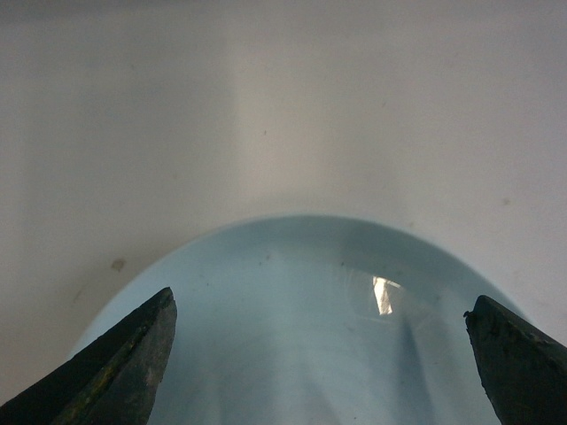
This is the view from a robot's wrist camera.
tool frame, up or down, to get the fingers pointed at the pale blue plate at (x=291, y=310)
Down.
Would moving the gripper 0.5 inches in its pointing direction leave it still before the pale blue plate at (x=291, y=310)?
Yes.
